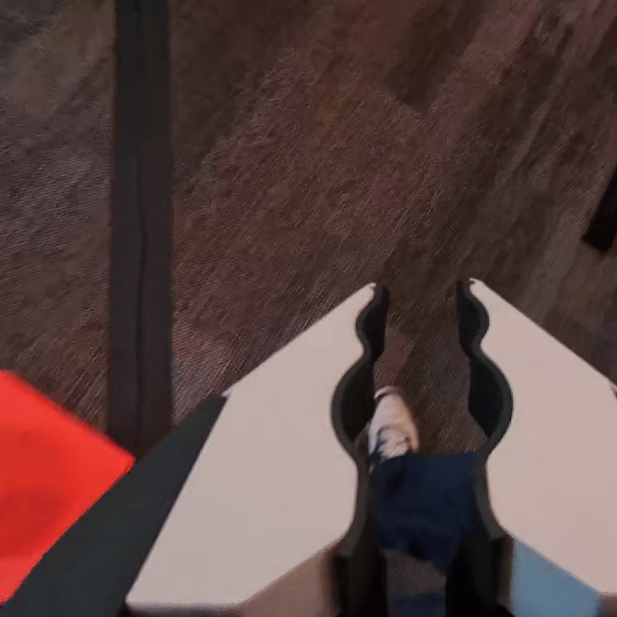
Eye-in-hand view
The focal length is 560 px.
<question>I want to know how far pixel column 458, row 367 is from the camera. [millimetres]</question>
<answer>Somewhere near 1212mm.</answer>
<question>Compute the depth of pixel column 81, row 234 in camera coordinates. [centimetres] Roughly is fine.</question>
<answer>124cm or so.</answer>
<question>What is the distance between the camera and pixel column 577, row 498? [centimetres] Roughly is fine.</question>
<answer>Depth: 7cm.</answer>
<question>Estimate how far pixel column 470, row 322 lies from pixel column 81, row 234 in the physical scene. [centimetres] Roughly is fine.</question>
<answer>Estimated: 122cm.</answer>
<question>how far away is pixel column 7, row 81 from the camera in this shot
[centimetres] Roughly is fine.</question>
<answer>It's about 130cm away.</answer>
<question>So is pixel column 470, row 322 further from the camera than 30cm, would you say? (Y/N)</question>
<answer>N.</answer>
